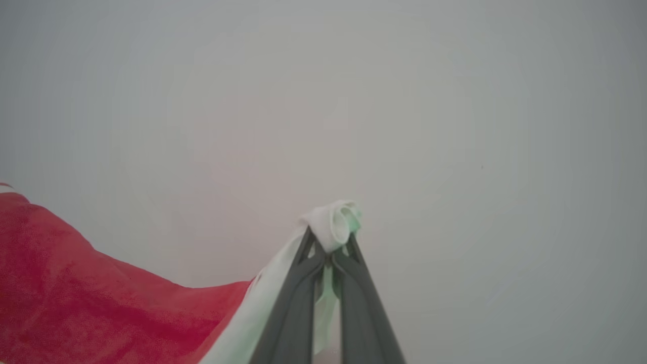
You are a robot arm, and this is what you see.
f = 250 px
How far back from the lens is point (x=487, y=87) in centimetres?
About 28.4 cm.
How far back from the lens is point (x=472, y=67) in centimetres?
About 28.5 cm.
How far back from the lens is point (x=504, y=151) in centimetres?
About 28.6 cm.
